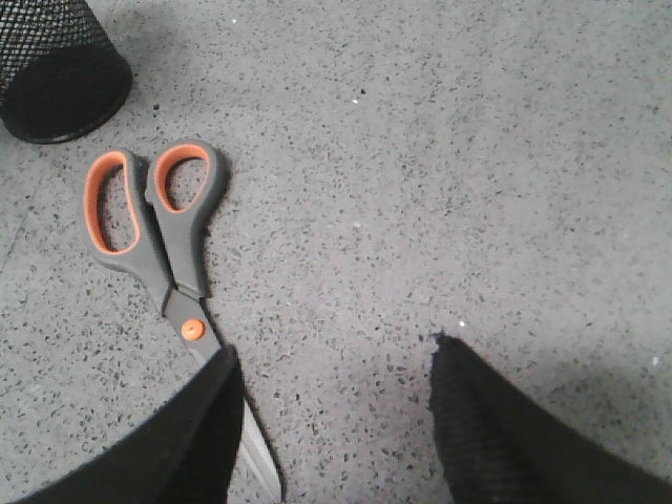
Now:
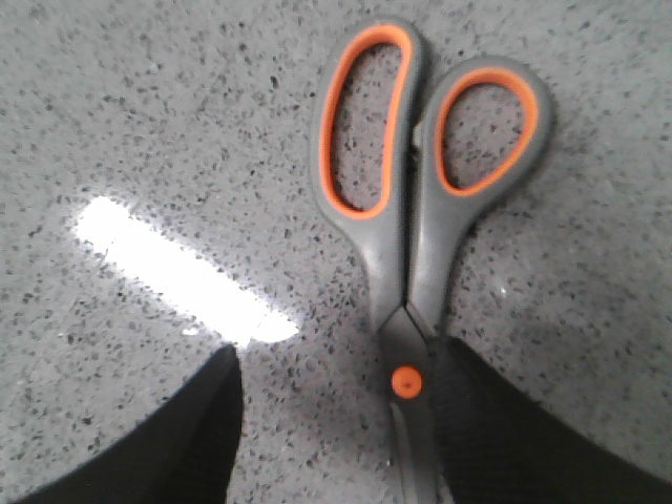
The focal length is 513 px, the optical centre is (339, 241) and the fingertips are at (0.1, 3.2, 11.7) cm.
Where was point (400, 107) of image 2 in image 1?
[129, 185]
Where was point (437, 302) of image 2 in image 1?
[195, 275]
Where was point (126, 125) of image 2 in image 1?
out of view
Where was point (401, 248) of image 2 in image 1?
[160, 257]
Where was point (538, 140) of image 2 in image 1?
[213, 167]
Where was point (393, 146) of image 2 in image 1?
[132, 205]
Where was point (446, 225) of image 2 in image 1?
[181, 230]
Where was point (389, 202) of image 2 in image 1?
[141, 233]
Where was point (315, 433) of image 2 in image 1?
[148, 406]
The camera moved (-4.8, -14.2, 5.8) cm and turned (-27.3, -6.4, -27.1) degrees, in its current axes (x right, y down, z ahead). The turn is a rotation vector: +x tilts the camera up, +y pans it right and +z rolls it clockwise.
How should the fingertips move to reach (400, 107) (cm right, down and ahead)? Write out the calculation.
In image 1: (129, 185)
Lens distortion: small
Without the rotation = (129, 185) rotated by (27.3, 6.4, 27.1) degrees = (273, -185)
Shift in y = -185 - 107 = -292 px
Pixels from centre = -185 - 241 = -426 px
Depth = (focal length * move down - pixels from centre * move ahead) / shift = (513 * (-14.2) - (-426) * 5.8) / (-292) = (-7284.6 - (-2470.8)) / (-292) = -4813.8 / (-292) = 16.5 cm
Right of the camera = (x - centre x) * depth / focal length = (400 - 339) * 16.5 / 513 = 2.0 cm
Down from the camera = (y - centre y) * depth / focal length = (107 - 241) * 16.5 / 513 = -4.3 cm
From the fingertips = (right, down, depth) - fingertips = (2.0, -4.3, 16.5) - (0.1, 3.2, 11.7) = (1.9, -7.5, 4.8) cm
Would closing now pinch that exact spot? no
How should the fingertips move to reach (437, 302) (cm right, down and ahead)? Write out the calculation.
In image 1: (195, 275)
Lens distortion: small
Without the rotation = (195, 275) rotated by (27.3, 6.4, 27.1) degrees = (303, -36)
Shift in y = -36 - 302 = -338 px
Pixels from centre = -36 - 241 = -277 px
Depth = (focal length * move down - pixels from centre * move ahead) / shift = (513 * (-14.2) - (-277) * 5.8) / (-338) = (-7284.6 - (-1606.6)) / (-338) = -5678 / (-338) = 16.8 cm
Right of the camera = (x - centre x) * depth / focal length = (437 - 339) * 16.8 / 513 = 3.2 cm
Down from the camera = (y - centre y) * depth / focal length = (302 - 241) * 16.8 / 513 = 2.0 cm
From the fingertips = (right, down, depth) - fingertips = (3.2, 2.0, 16.8) - (0.1, 3.2, 11.7) = (3.1, -1.2, 5.1) cm
Would closing now pinch that exact spot? no
